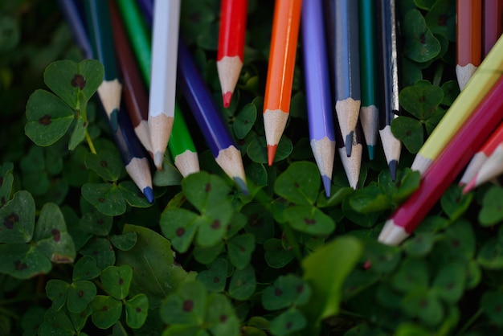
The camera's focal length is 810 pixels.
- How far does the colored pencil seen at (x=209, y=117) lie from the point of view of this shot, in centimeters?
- roughly 25.2 centimeters
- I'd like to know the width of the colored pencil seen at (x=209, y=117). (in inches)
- roughly 0.3 inches
